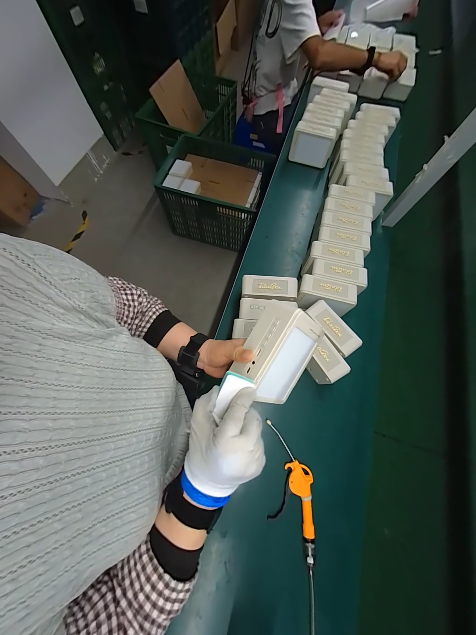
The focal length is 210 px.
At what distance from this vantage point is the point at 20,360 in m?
0.159

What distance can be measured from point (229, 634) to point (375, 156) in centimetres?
123.8

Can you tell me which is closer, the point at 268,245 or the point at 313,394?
the point at 313,394

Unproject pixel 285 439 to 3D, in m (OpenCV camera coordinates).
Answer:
(0.114, 0.293, 0.517)

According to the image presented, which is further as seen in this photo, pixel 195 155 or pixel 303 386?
pixel 195 155

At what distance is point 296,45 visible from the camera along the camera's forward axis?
0.865 meters

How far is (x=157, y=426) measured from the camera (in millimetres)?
272

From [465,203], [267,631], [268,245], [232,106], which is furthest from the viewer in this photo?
[232,106]

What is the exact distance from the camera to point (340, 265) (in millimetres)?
549

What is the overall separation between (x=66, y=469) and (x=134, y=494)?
0.092m

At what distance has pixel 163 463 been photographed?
0.283 m

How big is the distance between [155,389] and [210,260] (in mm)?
1459

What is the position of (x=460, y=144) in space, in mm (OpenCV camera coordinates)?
(500, -388, 483)

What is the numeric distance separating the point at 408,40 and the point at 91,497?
1.917 m

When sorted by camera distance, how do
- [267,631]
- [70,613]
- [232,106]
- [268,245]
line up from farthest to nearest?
[232,106]
[268,245]
[267,631]
[70,613]

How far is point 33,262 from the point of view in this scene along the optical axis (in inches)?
7.03

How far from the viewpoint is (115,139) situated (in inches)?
73.97

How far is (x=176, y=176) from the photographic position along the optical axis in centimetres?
134.9

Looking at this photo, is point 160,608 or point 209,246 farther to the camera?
point 209,246

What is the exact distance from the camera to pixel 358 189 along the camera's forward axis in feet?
2.088

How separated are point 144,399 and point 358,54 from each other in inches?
55.45

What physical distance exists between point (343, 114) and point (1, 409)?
113.6cm

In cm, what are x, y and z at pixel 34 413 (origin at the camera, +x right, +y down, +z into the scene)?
(-14.9, 7.0, 15.7)
